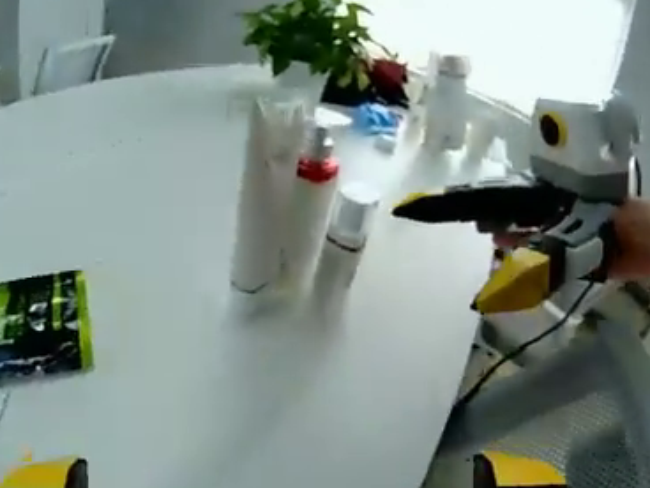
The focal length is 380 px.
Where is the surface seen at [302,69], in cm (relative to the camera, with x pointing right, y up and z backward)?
(-4.2, 45.6, -90.3)

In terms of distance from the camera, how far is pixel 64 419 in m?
0.183

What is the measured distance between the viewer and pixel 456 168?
0.870m

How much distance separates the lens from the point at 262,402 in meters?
0.244

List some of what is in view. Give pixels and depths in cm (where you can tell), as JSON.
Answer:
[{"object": "red collar", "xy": [318, 172], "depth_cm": 27.7}, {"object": "tall white tube", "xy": [265, 204], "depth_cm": 25.0}, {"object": "potted plant", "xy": [315, 36], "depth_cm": 86.7}, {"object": "white table", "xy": [159, 151], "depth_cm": 55.3}, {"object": "mesh chair", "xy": [583, 416]}, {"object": "green-black packet", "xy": [18, 327], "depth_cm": 22.2}]

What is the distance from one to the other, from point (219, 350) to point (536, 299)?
224mm

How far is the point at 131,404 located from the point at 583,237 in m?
0.311

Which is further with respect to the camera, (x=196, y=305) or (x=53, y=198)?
(x=53, y=198)

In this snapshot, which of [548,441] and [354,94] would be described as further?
[354,94]

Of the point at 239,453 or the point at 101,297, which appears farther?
the point at 101,297

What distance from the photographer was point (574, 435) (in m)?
0.197

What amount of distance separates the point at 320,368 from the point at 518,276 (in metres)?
0.174

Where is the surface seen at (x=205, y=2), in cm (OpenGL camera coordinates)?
(-78.6, 185.1, -228.2)

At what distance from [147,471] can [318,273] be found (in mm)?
198

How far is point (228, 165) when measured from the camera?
555mm

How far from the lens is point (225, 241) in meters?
0.390

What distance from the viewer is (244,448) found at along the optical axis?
0.212m

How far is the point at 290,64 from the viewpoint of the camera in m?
0.881
